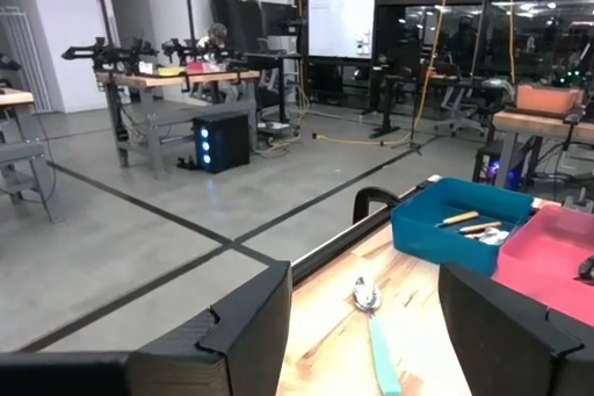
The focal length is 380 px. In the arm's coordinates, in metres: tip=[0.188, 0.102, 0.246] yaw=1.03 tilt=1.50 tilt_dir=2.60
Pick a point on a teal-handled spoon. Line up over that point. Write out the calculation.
Teal-handled spoon: pixel (367, 294)
Spot straight below the gripper: below the picture
Offset right in the picture ~ 0.047 m
Offset up in the picture ~ 0.327 m
Picture right, in the arm's axes = (cos(yaw), sin(yaw)) = (cos(1.03), sin(1.03)) = (0.515, 0.857)
Picture up, in the arm's axes = (-sin(yaw), cos(yaw)) = (-0.857, 0.515)
Move = offset right * picture right + offset up * picture up = 0.047 * (0.515, 0.857) + 0.327 * (-0.857, 0.515) = (-0.256, 0.209) m
Goal = tip + move = (0.188, 0.102) + (-0.256, 0.209) = (-0.068, 0.311) m
Distance to move = sqrt((-0.256)**2 + 0.209**2) = 0.330 m
Lined up before moving (within 0.02 m)? 0.330 >= 0.02, so no
